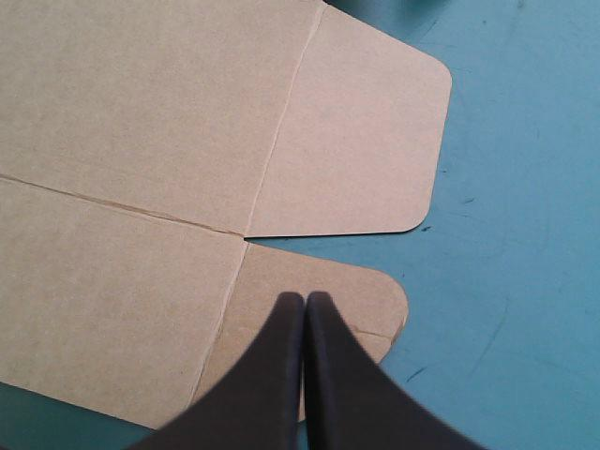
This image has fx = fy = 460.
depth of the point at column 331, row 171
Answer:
0.278 m
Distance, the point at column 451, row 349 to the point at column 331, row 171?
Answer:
0.117 m
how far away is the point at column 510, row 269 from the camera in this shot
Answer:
0.252 m
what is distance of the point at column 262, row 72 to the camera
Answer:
0.311 m
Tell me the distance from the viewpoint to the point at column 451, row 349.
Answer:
0.233 m
